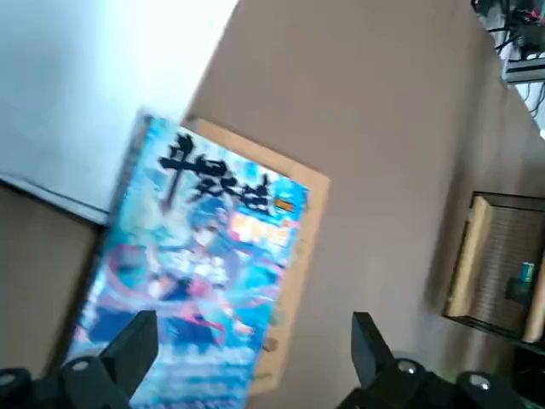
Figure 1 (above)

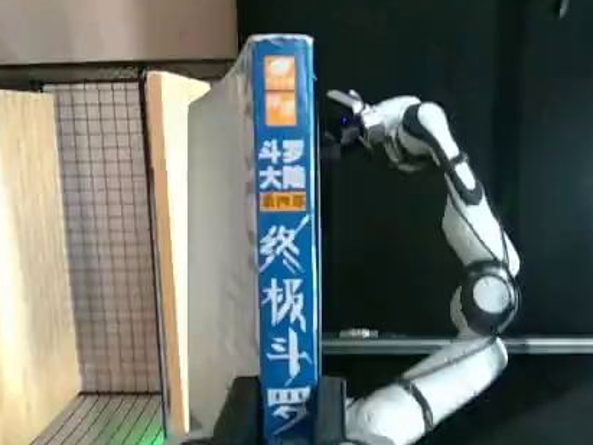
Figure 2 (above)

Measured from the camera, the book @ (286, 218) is 13.1 centimeters away.
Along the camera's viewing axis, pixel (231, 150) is 15.3 centimeters out.
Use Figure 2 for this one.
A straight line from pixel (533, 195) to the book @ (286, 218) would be 162.1 centimeters long.
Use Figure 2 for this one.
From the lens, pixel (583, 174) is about 156.7 centimeters away.
